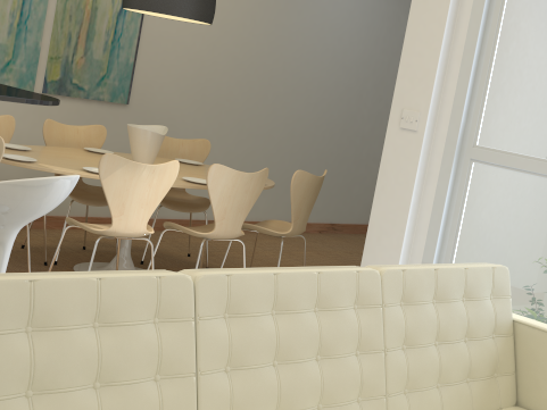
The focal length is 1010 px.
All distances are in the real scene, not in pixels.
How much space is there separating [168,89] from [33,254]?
217cm

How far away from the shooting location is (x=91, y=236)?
771 cm

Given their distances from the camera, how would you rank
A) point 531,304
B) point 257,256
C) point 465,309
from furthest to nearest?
point 257,256 > point 531,304 > point 465,309

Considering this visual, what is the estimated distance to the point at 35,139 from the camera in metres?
7.44

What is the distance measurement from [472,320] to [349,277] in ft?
2.24

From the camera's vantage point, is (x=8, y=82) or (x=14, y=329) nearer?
(x=14, y=329)

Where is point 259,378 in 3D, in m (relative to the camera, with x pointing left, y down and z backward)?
(0.04, 0.46, -2.67)

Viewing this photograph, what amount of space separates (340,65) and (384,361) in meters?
6.97

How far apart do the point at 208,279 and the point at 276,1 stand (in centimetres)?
672

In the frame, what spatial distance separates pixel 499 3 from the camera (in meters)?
5.44

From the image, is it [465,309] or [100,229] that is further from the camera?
[100,229]

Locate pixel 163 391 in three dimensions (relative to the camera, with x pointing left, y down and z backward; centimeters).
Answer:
(26, 45, -242)

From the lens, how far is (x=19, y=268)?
6244 millimetres

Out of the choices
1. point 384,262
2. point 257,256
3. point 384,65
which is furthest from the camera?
point 384,65

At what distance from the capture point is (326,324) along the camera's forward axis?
2892 mm

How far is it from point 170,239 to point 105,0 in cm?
200

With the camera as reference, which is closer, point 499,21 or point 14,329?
point 14,329

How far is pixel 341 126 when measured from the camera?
1002 cm

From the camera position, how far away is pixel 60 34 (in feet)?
24.2

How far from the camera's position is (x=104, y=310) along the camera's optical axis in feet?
7.57

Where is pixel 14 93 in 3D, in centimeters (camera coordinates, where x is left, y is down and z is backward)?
(97, -42, -371)

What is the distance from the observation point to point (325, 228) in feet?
33.4

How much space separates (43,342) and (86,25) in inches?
223
